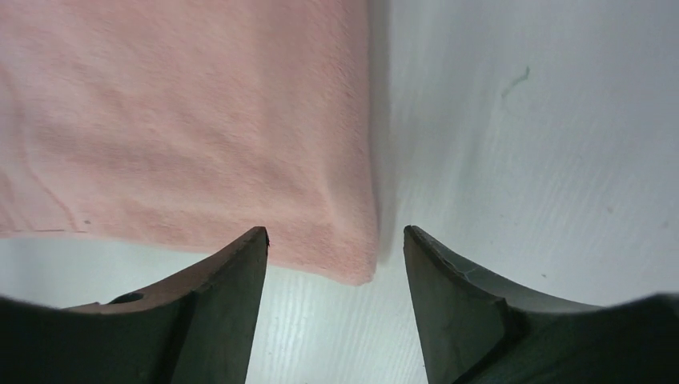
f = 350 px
Q: Is it the surface at (x=488, y=86) or the surface at (x=185, y=82) that's closer to the camera?
A: surface at (x=488, y=86)
Q: How much distance lies between the surface at (x=532, y=74) and the surface at (x=498, y=232), point to point in inches? No need to be exact. Just the number.
A: 3
Q: Tell me the distance from the viewpoint to the surface at (x=587, y=214). (in inches) No need to be exact. Just the number.
A: 7
